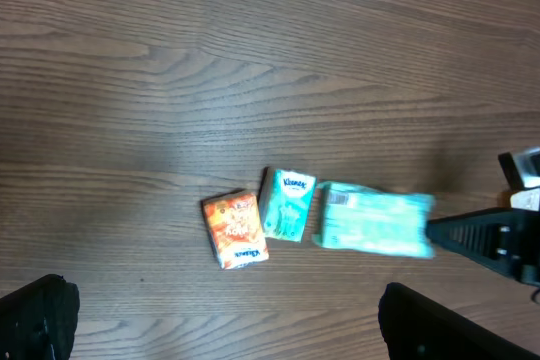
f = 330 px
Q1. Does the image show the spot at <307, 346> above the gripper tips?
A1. No.

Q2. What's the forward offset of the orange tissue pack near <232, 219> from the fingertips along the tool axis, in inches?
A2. Close to 8.1 in.

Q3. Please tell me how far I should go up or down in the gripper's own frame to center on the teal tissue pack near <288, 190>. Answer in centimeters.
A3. Go 8.6 cm down.

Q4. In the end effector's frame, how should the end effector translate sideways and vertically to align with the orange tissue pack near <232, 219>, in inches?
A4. Go 0.2 in right and 4.2 in down.

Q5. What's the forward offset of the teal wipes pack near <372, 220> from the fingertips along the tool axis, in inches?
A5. Close to 9.5 in.

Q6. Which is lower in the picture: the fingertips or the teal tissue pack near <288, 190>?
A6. The fingertips are lower in the picture.

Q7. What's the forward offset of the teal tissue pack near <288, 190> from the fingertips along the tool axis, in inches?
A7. Close to 9.0 in.

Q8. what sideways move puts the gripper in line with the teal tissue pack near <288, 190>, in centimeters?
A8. Looks like 6.4 cm right.

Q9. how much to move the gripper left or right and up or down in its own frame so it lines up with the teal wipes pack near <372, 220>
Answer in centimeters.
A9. Shift 16.6 cm right and 13.1 cm down.

